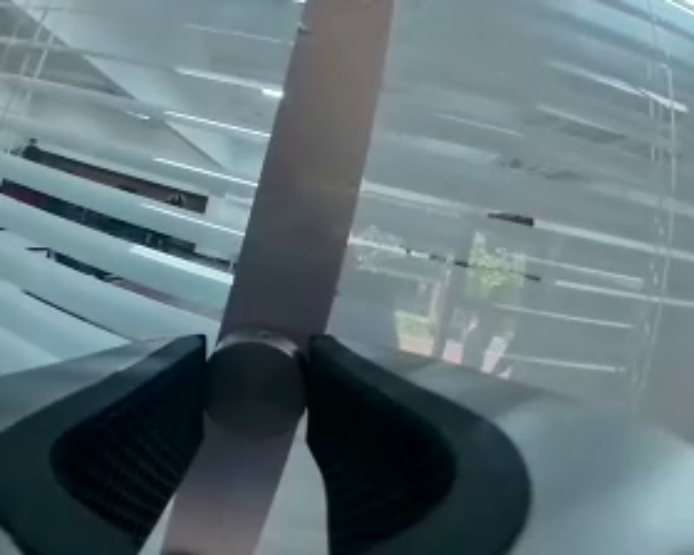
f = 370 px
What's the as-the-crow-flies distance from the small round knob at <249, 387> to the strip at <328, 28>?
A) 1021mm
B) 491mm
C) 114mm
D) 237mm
C
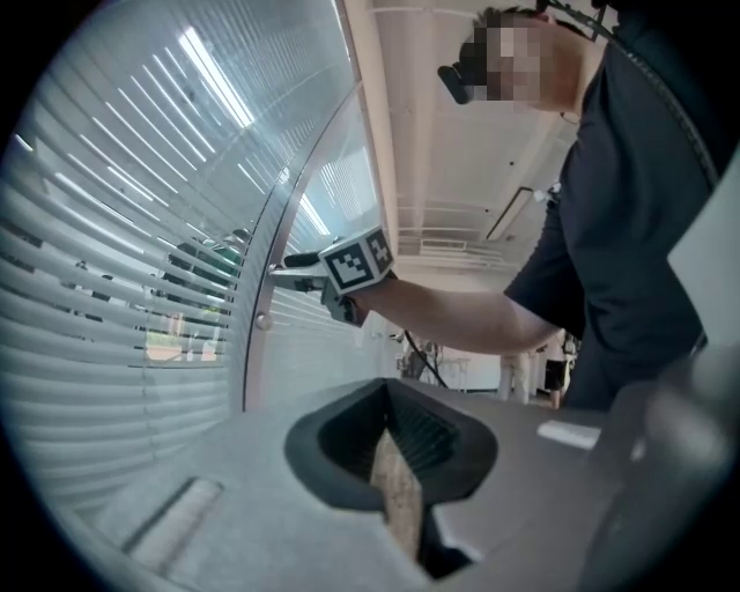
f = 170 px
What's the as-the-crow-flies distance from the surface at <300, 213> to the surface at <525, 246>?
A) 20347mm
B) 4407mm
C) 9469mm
B
